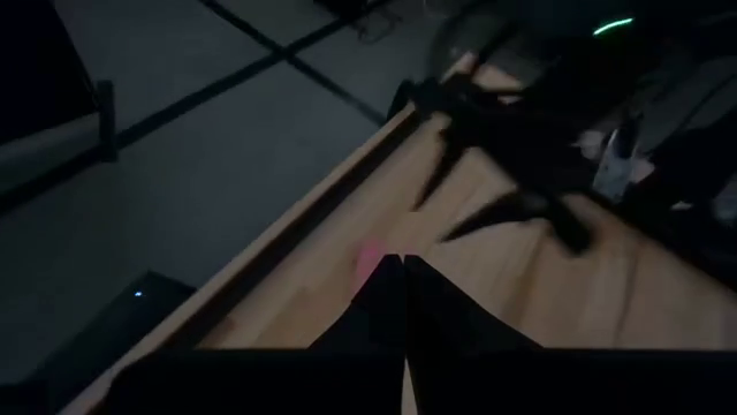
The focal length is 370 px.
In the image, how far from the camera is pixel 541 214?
29.5cm

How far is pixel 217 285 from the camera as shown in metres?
0.398

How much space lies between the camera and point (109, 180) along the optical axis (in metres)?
1.330

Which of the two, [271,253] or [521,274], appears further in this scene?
[521,274]

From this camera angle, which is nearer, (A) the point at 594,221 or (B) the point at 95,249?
(A) the point at 594,221

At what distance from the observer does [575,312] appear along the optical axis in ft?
1.575

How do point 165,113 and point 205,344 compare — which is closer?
point 205,344

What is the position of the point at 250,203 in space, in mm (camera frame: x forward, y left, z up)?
(1408, 456, 29)

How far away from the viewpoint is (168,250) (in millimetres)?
1241

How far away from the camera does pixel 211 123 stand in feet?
5.172

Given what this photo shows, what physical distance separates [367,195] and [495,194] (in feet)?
0.654

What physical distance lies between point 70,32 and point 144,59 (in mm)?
352

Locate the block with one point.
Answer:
(369, 258)

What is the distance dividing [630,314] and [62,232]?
1517 millimetres

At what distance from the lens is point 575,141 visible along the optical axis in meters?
0.252

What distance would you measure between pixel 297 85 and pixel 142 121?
0.701 metres

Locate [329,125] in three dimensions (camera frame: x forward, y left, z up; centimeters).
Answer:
(172.8, 19.1, 39.8)

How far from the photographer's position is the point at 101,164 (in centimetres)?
135.7
